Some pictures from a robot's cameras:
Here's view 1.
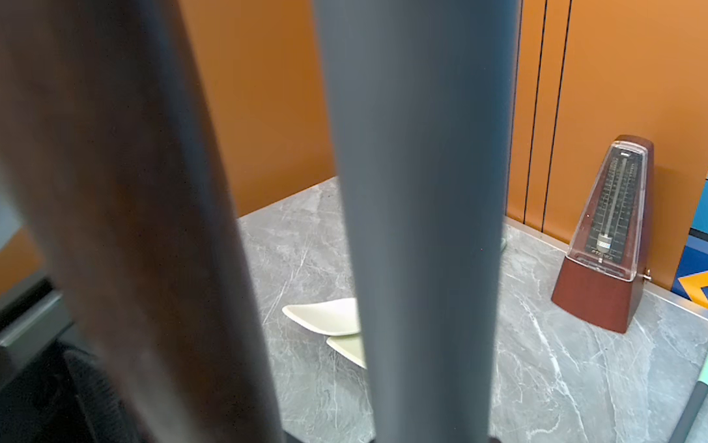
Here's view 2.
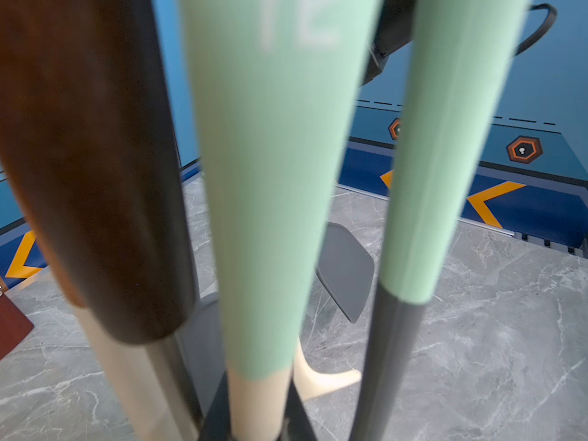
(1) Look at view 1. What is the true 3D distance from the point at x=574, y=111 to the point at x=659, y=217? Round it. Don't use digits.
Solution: eighteen centimetres
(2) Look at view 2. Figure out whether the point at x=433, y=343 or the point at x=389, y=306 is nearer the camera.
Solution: the point at x=389, y=306
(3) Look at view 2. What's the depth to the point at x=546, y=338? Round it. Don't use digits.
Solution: forty-one centimetres
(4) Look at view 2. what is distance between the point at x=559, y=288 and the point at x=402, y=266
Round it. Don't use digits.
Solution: fifty-three centimetres
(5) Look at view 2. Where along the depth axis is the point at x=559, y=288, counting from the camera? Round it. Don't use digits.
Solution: forty-seven centimetres
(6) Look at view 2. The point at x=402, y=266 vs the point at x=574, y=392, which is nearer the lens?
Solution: the point at x=402, y=266
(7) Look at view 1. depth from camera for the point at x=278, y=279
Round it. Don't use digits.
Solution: sixty-three centimetres
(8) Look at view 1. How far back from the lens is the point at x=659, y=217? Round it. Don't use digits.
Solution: fifty-two centimetres
